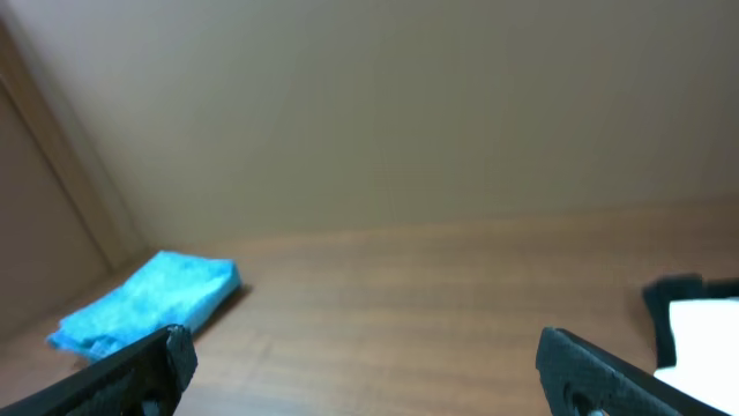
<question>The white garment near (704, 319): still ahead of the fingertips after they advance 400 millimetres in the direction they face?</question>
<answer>no</answer>
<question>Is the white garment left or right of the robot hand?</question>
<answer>right</answer>
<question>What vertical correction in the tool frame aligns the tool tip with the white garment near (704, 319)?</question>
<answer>134 millimetres down</answer>
